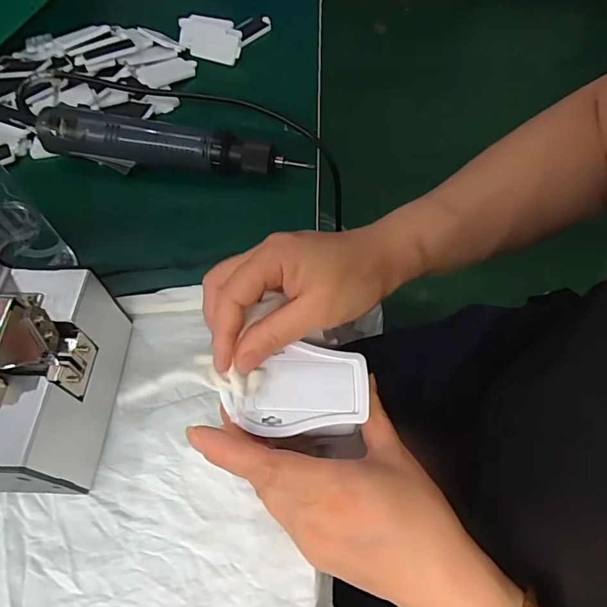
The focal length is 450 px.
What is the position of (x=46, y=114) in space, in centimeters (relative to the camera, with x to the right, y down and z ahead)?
(-24.7, -18.2, 43.4)

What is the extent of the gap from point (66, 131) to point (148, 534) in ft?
1.187

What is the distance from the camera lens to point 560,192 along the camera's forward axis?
315mm

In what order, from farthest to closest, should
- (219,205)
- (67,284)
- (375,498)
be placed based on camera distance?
(219,205), (67,284), (375,498)

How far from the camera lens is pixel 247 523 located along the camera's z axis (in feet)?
0.926

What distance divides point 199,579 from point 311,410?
12.0 cm

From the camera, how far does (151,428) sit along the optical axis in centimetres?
31.5

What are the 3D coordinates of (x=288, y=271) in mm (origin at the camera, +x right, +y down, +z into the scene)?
(-9, -19, 260)

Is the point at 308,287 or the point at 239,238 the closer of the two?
the point at 308,287

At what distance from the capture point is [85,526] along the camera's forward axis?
0.285 m

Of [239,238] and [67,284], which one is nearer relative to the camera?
[67,284]

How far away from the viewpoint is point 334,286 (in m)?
0.266

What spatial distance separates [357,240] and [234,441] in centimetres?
13.4

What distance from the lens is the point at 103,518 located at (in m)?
0.287

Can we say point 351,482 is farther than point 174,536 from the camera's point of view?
No

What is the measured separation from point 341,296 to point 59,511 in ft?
0.746

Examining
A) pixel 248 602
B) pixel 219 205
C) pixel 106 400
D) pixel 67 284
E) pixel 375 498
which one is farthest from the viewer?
pixel 219 205

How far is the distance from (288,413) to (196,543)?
101mm

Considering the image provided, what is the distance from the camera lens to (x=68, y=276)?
288 millimetres

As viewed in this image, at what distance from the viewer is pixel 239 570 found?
270 millimetres

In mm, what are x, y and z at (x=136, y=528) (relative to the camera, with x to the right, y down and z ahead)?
(-105, 142, 284)

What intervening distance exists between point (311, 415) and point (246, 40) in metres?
0.470

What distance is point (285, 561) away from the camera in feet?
0.886
